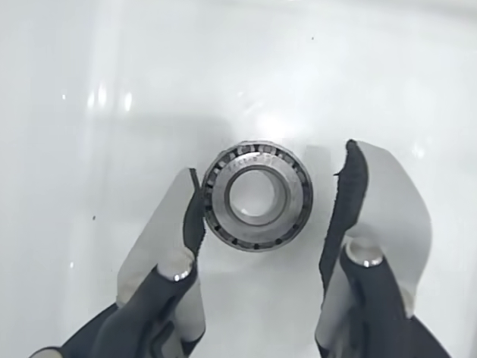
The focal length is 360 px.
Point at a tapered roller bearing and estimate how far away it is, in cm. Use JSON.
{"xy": [256, 199], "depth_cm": 13.3}
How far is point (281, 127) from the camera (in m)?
0.136
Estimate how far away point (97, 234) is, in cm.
13.6
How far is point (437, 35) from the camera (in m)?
0.135
